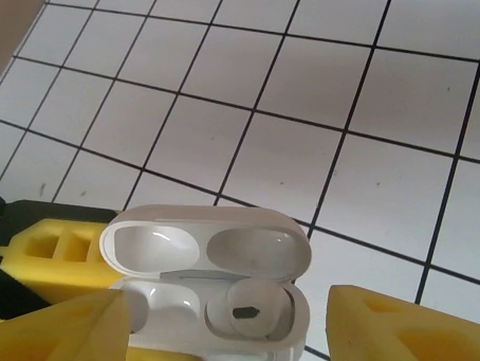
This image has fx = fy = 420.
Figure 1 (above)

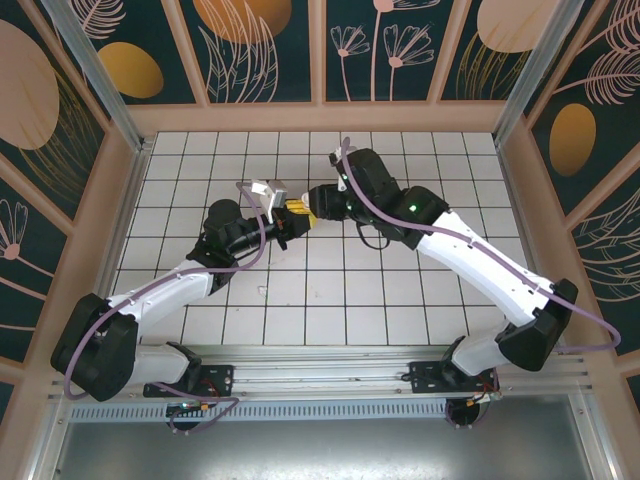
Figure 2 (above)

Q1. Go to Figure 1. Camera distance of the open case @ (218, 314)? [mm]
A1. 116 millimetres

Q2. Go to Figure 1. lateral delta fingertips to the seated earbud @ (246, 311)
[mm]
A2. 6 millimetres right

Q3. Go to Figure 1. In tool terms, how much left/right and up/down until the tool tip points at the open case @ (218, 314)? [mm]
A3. 2 millimetres left / 19 millimetres down

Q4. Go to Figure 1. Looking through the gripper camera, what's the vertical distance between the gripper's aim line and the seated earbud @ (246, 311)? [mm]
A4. 17 millimetres down

